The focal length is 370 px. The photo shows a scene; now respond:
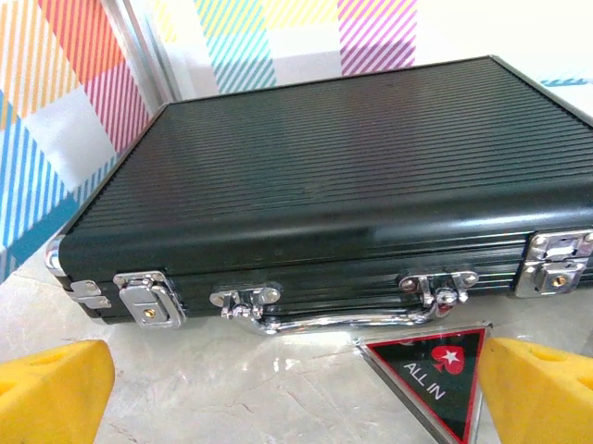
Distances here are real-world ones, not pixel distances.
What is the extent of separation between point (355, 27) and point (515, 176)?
1.075 feet

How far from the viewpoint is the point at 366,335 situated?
18.7 centimetres

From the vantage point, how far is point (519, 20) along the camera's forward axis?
37.5 cm

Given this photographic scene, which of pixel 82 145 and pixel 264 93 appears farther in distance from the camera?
pixel 82 145

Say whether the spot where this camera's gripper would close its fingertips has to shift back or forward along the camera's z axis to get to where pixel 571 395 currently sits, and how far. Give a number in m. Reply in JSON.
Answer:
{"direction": "back", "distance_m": 0.028}

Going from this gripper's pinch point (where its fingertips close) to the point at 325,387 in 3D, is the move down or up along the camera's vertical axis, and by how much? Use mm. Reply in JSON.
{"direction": "down", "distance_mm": 44}

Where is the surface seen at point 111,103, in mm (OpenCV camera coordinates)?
(-226, -151, 454)

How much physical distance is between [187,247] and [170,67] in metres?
0.43

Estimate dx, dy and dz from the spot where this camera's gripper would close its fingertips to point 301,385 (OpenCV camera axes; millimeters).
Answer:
(4, 44, 85)

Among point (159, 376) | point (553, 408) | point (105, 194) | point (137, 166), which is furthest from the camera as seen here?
point (137, 166)

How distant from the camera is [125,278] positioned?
180 millimetres

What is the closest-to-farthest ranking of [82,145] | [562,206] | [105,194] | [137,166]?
1. [562,206]
2. [105,194]
3. [137,166]
4. [82,145]

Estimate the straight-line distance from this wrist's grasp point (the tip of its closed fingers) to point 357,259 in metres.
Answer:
0.08

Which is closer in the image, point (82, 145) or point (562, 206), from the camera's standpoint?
point (562, 206)

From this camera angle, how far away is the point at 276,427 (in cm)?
16.4

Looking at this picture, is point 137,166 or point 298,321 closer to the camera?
point 298,321

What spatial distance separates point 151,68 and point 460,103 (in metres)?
0.42

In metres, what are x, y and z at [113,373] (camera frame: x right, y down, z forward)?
(-0.048, 0.041, 0.098)

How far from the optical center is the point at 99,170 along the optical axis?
17.33 inches

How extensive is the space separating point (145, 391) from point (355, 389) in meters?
0.11

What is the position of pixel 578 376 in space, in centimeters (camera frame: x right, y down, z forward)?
(5.7, 3.0, 7.1)

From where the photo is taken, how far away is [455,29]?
394 mm

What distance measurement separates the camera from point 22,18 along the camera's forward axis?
13.57 inches

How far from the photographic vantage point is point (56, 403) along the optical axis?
74mm

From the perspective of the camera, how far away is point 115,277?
17.9 centimetres

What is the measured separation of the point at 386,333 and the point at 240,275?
8.0 cm
